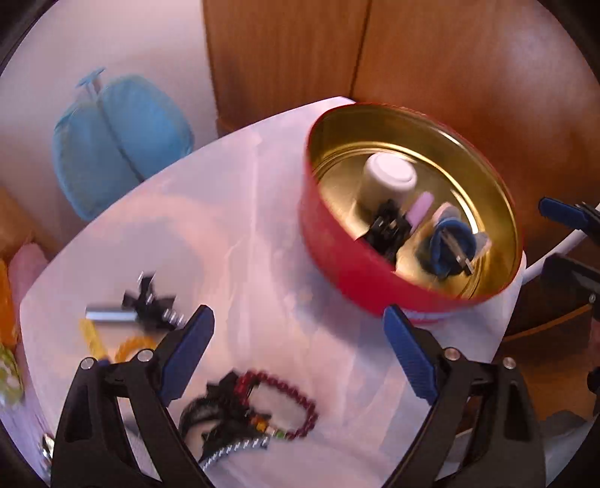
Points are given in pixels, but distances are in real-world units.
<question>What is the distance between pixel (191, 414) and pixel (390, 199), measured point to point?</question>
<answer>0.278 m.</answer>
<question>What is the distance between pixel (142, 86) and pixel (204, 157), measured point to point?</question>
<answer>0.430 m.</answer>
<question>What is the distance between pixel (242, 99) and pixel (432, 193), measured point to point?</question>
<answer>0.767 m.</answer>
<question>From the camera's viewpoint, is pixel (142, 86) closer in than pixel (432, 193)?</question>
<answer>No.</answer>
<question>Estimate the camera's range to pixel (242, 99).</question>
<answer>0.725 m.</answer>
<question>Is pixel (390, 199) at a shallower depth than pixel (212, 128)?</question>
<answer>Yes.</answer>
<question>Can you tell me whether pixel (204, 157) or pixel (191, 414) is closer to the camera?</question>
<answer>Pixel (191, 414).</answer>
